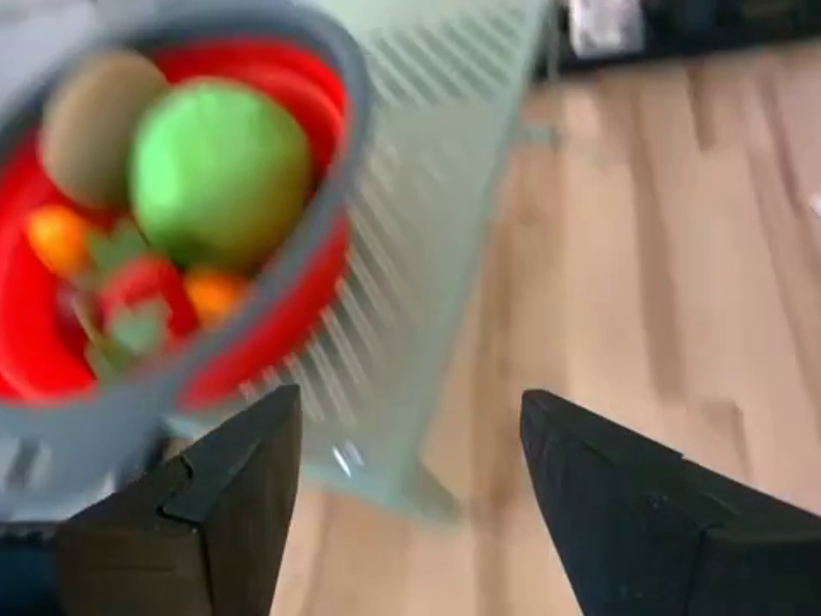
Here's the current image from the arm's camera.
lateral correction for the green fruit at (223, 153) = left
sideways move to the brown kiwi at (96, 105) = 12.5 centimeters left
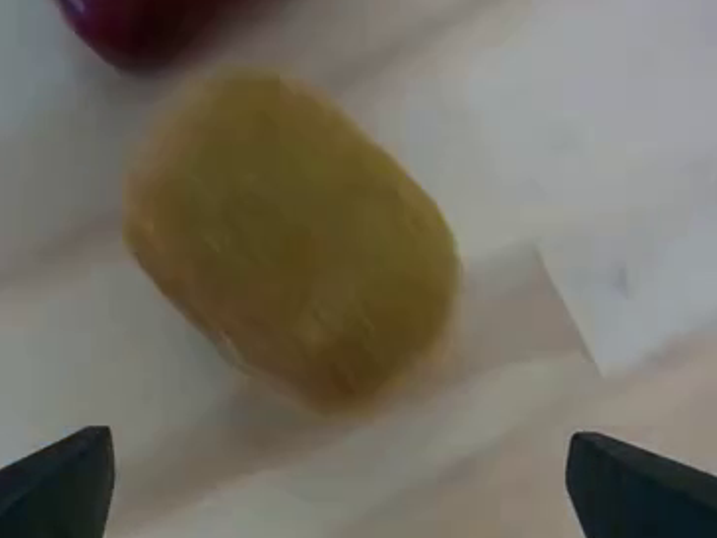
lateral correction for the dark red apple at (136, 22) = left
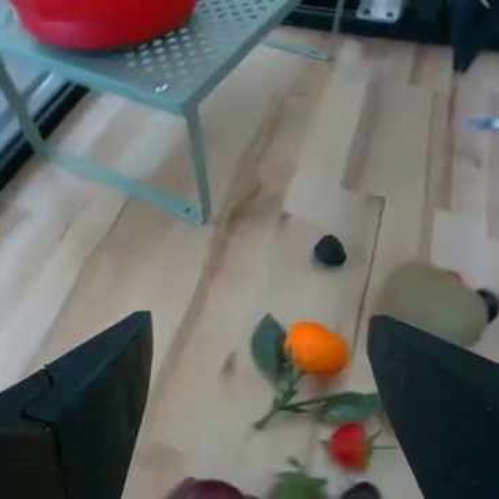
lateral correction for the round orange at (318, 351) = right
